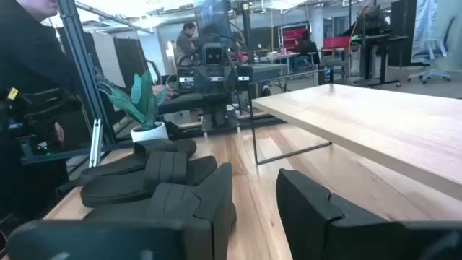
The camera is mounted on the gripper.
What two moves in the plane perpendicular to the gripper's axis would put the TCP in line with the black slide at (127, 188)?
left 0.212 m, down 0.203 m
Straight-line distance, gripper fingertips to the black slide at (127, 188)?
around 0.407 m
